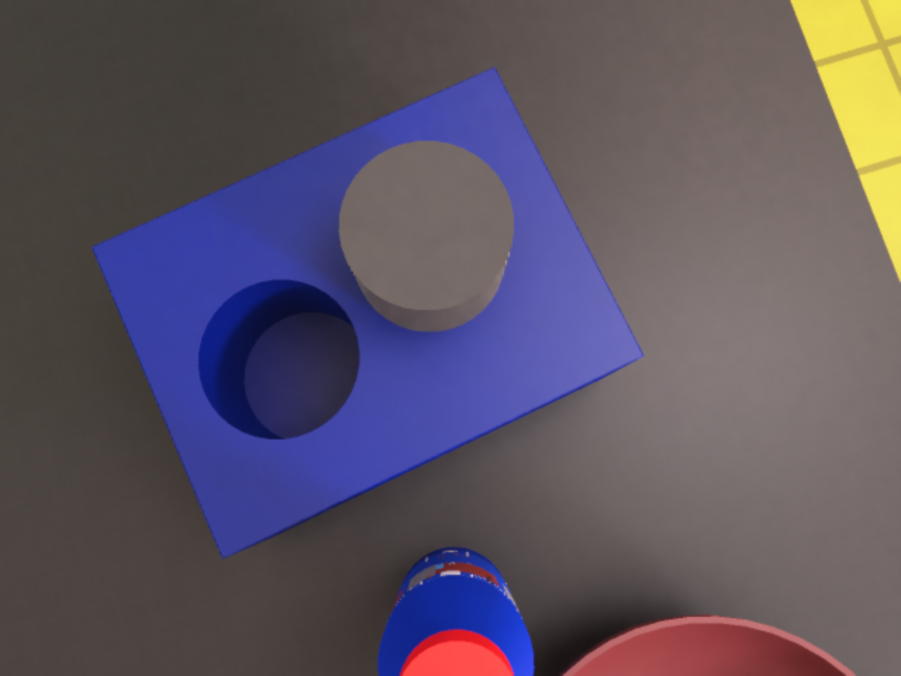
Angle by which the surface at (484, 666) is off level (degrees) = 0
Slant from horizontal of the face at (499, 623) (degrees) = 71
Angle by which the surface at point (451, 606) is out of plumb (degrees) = 19
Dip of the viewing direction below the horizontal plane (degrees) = 81
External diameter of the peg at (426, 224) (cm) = 5.1
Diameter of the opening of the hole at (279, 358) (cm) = 5.4
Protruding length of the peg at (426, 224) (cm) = 3.9
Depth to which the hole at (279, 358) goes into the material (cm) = 6.1
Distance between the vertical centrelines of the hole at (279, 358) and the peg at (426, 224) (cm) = 6.1
